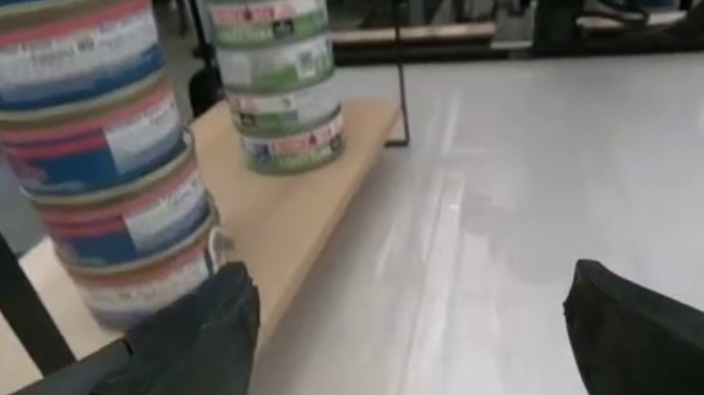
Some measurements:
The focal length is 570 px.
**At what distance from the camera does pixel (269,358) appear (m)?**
The depth is 0.343 meters.

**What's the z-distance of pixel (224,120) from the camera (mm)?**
Estimated at 552 millimeters.

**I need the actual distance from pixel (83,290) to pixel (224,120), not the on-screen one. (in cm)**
Approximately 28.1 centimeters.

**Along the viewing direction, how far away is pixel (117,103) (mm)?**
I'd estimate 249 millimeters.

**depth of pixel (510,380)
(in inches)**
It's 12.0 inches away.

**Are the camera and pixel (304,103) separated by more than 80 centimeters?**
nope

